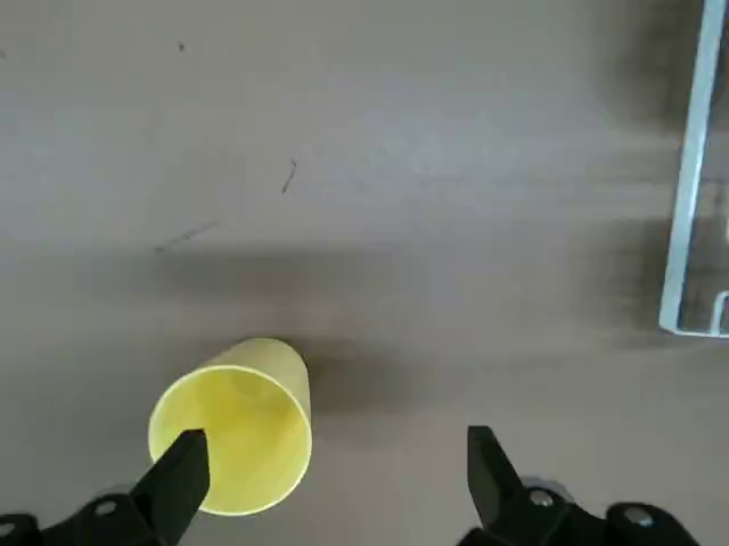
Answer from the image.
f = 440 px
[request] how much to nudge the hand left or right for the yellow IKEA cup at column 246, row 395
[reply] 69 mm to the left
[request] What is the distance between the camera and the yellow IKEA cup at column 246, row 395?
[reply] 284 mm
